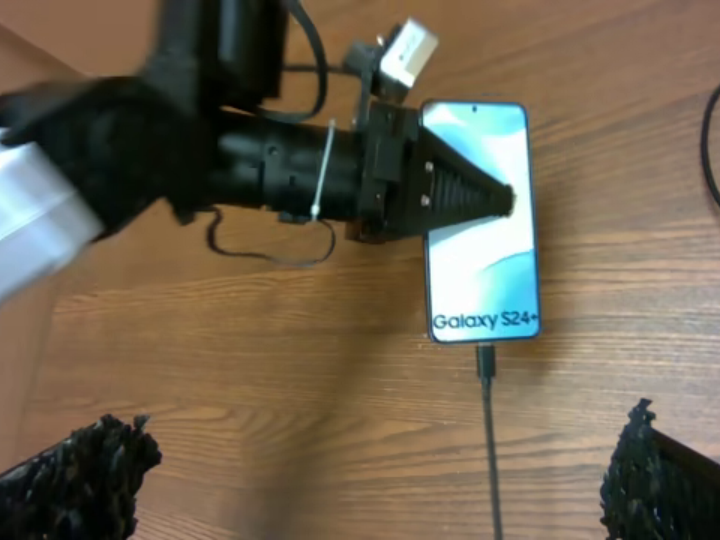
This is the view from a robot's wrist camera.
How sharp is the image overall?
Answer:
Somewhat soft and blurry
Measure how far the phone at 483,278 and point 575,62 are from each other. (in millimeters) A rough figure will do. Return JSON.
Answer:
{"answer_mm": 282}
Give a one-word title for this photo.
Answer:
Touchscreen
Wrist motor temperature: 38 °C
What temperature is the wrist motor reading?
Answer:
38 °C
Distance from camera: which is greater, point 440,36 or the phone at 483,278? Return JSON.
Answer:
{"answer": "point 440,36"}
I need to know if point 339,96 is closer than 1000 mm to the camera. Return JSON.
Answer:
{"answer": true}
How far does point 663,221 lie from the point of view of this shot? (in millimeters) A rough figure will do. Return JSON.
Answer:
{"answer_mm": 375}
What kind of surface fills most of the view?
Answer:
It is a brown surface with a wood grain pattern.
